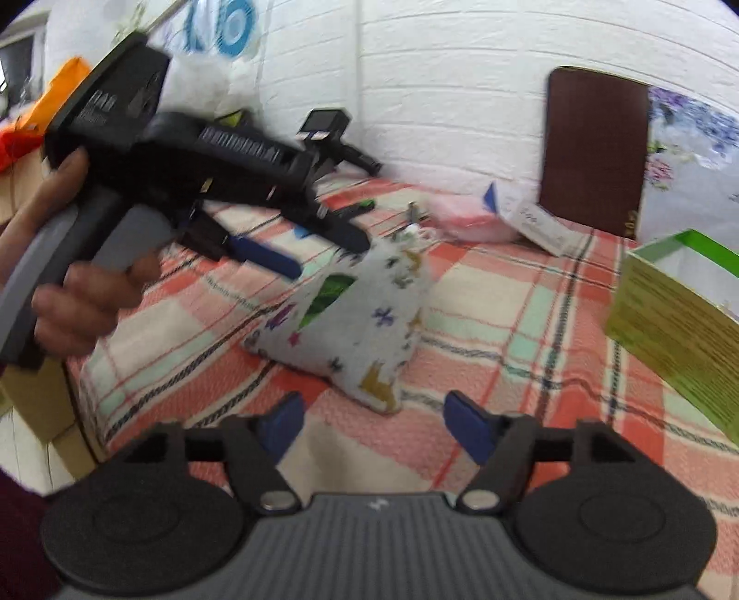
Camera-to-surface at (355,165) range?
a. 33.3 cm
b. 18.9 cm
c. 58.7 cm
c. 58.7 cm
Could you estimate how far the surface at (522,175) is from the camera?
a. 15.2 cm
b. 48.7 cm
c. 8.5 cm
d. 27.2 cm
b. 48.7 cm
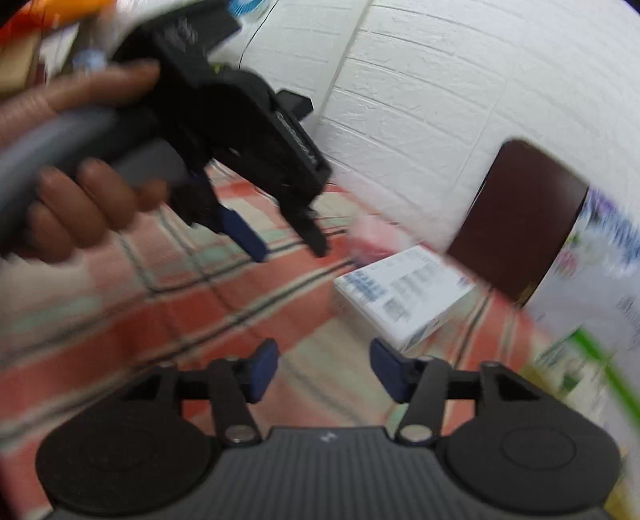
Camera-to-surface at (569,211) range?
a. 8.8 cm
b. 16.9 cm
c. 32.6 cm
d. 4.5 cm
c. 32.6 cm
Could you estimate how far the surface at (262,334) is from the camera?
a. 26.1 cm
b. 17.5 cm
b. 17.5 cm
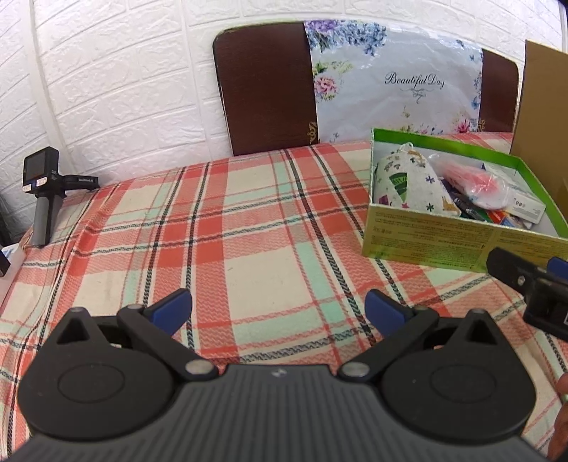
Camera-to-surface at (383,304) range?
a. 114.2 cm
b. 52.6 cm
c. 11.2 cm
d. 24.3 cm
c. 11.2 cm
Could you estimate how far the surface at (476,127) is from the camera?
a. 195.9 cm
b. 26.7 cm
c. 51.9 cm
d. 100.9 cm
c. 51.9 cm
